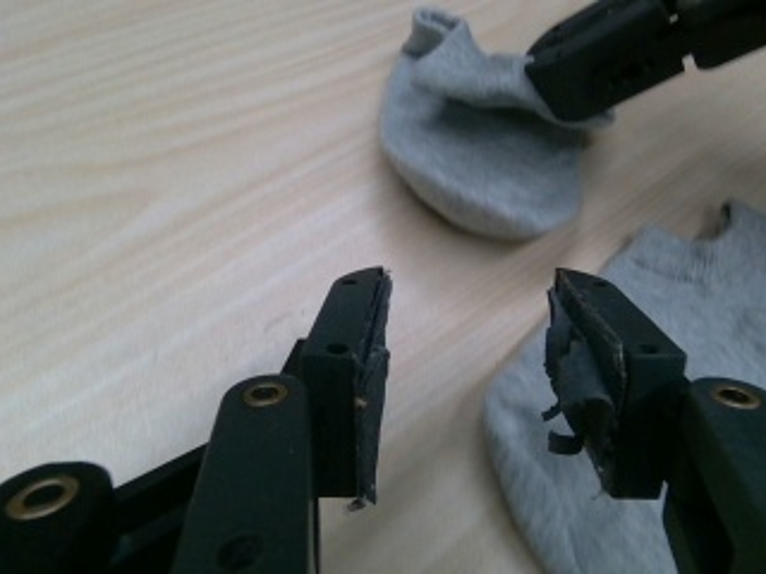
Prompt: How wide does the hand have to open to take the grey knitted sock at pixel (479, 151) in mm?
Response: That'd be about 54 millimetres.

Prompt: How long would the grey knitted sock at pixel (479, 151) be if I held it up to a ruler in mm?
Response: It's about 79 millimetres long.

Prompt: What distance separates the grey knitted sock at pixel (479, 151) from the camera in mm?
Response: I'd estimate 179 millimetres.

